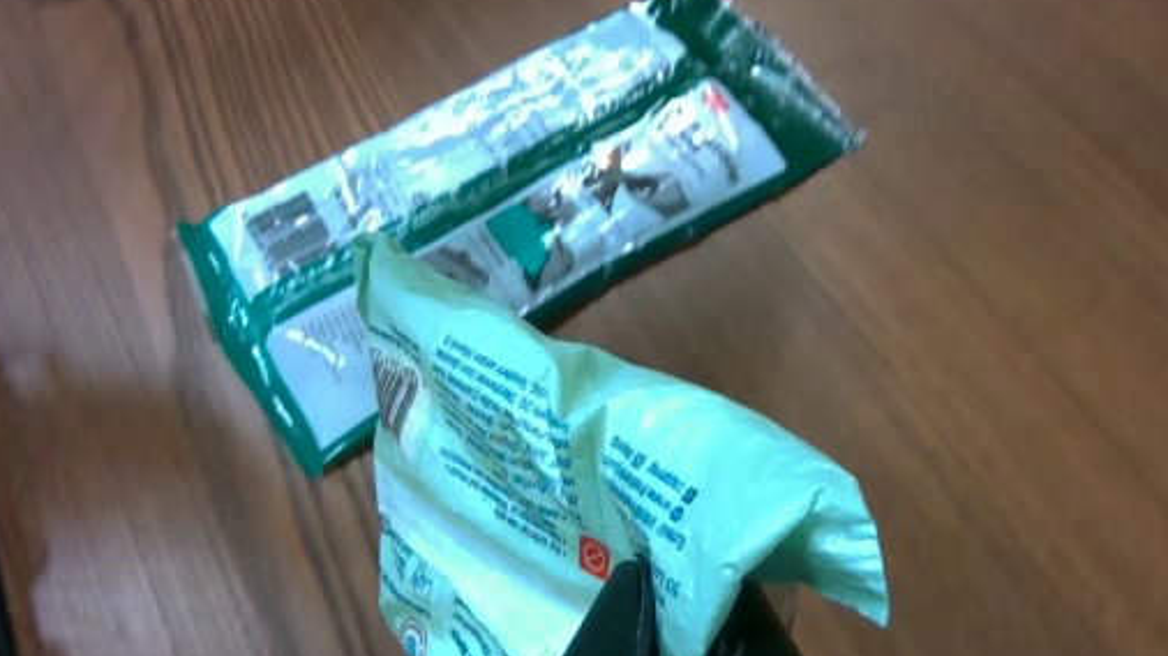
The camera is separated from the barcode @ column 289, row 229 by 13 inches.
